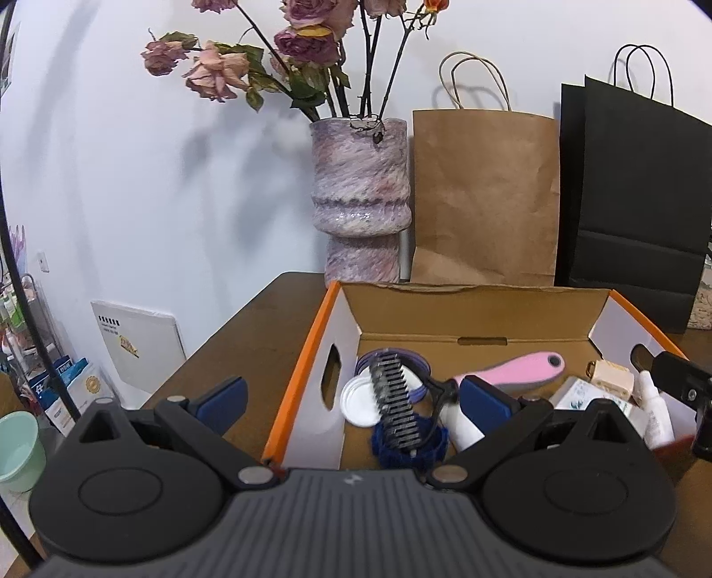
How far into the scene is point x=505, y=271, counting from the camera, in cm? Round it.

41 cm

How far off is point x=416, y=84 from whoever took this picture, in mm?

409 mm

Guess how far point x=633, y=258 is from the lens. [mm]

321 mm

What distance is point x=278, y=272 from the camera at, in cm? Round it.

61 cm

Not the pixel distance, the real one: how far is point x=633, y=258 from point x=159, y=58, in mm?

692 mm

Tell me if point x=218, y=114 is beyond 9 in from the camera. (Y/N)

Y

